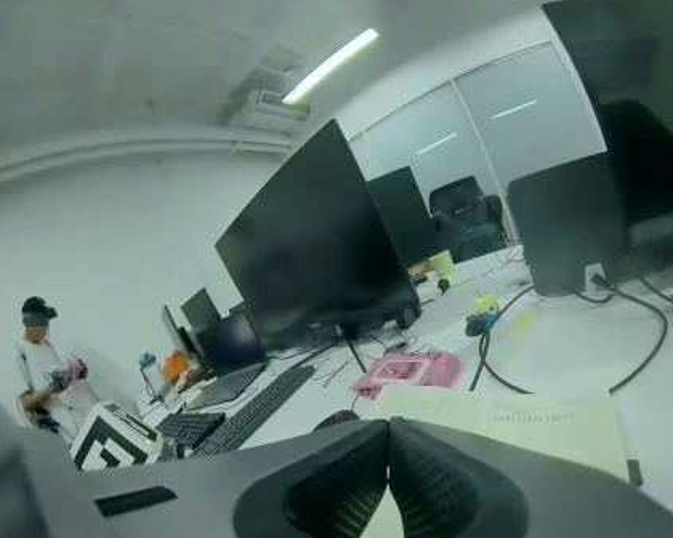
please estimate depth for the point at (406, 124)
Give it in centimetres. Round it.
271 centimetres

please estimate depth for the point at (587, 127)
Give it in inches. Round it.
60 inches

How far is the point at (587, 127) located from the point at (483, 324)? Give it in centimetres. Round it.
300 centimetres

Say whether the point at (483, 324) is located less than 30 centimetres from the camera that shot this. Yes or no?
no

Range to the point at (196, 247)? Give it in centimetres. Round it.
269 centimetres

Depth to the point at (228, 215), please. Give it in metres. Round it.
3.07 metres

